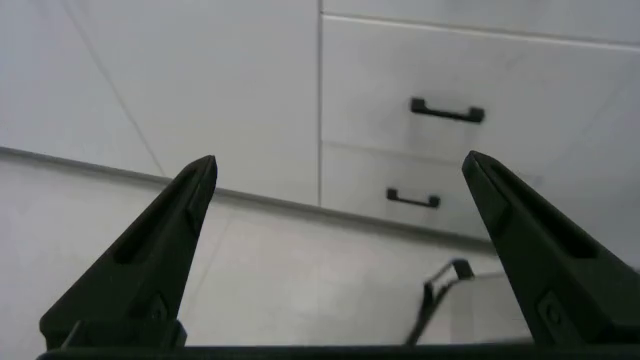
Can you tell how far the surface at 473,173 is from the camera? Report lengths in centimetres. 12
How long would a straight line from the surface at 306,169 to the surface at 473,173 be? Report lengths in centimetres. 52
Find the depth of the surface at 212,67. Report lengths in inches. 20
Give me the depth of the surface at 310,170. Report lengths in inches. 25
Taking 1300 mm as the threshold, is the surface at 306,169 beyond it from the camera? no
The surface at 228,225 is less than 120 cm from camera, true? yes
